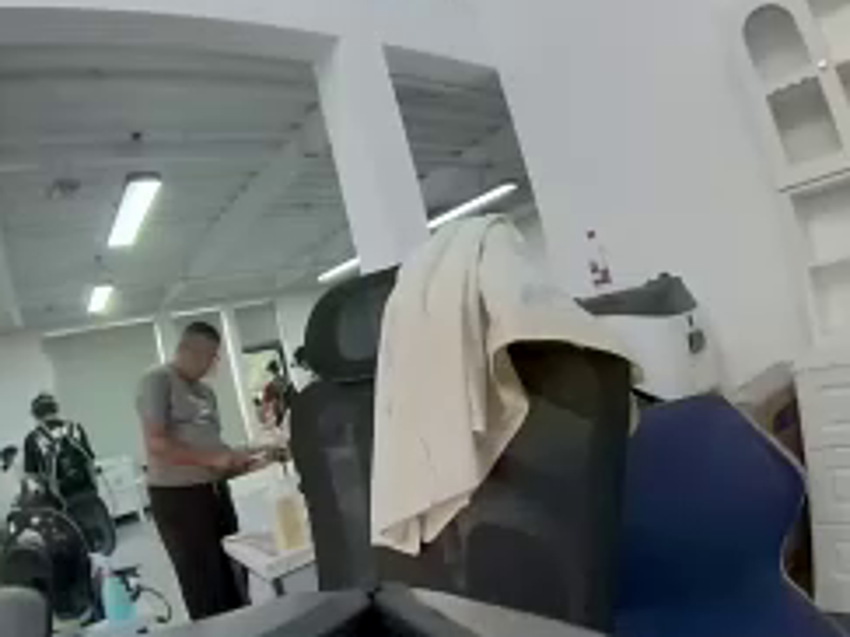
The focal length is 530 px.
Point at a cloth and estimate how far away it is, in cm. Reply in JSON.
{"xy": [470, 299], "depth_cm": 62.4}
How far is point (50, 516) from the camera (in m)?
1.377
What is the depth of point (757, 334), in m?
1.762
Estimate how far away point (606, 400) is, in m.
0.575
